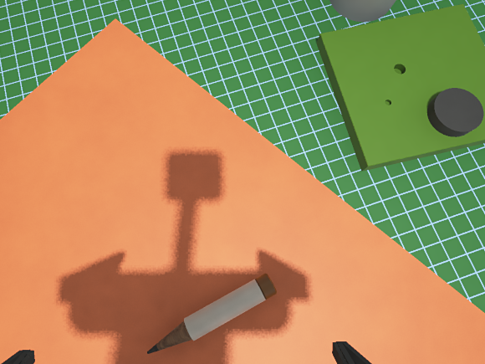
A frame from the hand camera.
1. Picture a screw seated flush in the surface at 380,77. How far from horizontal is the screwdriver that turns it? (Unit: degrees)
about 90°
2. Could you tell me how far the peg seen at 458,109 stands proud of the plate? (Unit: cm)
about 1.2 centimeters
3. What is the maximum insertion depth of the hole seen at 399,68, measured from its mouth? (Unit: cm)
about 0.8 centimeters
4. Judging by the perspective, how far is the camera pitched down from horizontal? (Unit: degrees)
about 76°
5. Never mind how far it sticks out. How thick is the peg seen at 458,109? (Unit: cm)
about 4.2 centimeters
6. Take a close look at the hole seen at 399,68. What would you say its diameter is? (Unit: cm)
about 1.1 centimeters
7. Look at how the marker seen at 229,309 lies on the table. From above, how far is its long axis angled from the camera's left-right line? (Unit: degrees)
about 29°
